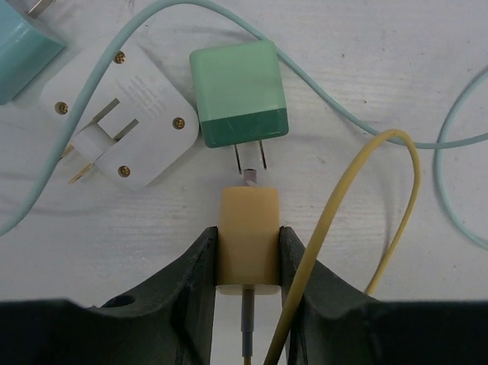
The way the white adapter must go, vertically in the frame, to land at the cream-yellow plug is down.
To place the cream-yellow plug at the white adapter, the robot would have to move it horizontally to the left in the image.
The white adapter is the target; the vertical direction the teal charger at [21, 43] needs to travel in the image is down.
The teal charger at [21, 43], when compared with the white adapter in the photo, sits on the left.
The white adapter, when compared with the green charger at [239, 93] in the photo, sits on the left.
the on-screen vertical direction for getting the green charger at [239, 93] to the cream-yellow plug is down
